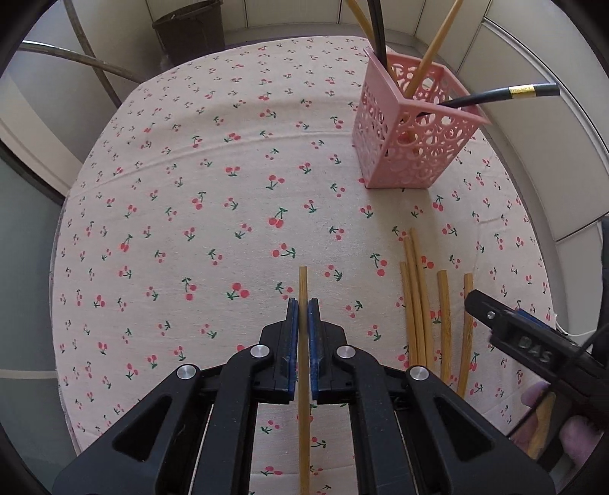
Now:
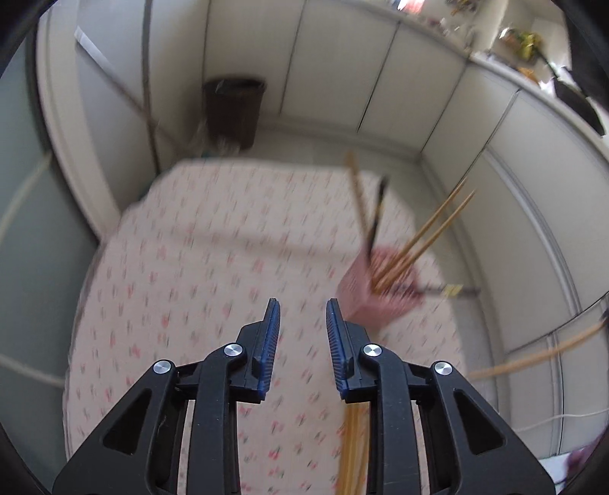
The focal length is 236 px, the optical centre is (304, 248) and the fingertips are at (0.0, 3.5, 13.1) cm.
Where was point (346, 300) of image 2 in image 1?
[370, 145]
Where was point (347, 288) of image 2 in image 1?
[367, 128]
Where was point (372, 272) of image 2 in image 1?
[398, 84]
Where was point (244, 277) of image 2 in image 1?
[216, 155]
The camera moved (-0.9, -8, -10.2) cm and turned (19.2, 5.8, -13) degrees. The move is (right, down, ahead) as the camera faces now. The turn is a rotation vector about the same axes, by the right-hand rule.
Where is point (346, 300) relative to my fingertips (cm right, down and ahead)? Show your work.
In image 1: (370, 145)
Lens distortion: too large to triangulate
Estimated depth ≈ 29.1 cm
Right of the camera ≈ 5.4 cm
Down from the camera ≈ 6.6 cm
From the fingertips = (right, down, depth) - fingertips = (5.4, 6.6, 29.1) - (0.0, 3.5, 13.1) = (5.4, 3.1, 16.0) cm
Is that point where the fingertips would close? no
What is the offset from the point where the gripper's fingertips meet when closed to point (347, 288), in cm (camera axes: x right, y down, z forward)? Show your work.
In image 1: (367, 128)
Lens distortion: too large to triangulate
Estimated depth ≈ 29.9 cm
Right of the camera ≈ 5.6 cm
Down from the camera ≈ 5.2 cm
From the fingertips = (right, down, depth) - fingertips = (5.6, 5.2, 29.9) - (0.0, 3.5, 13.1) = (5.6, 1.7, 16.8) cm
Is that point where the fingertips would close? no
